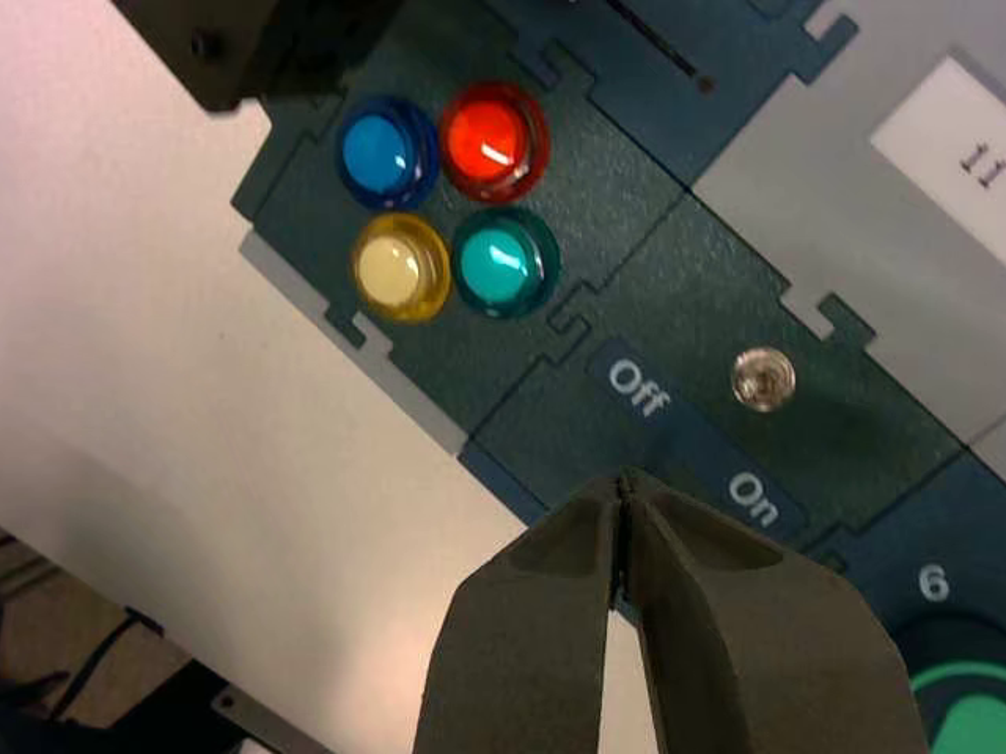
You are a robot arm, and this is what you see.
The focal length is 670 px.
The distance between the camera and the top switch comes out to 7.1in.
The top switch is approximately 0.7in in width.
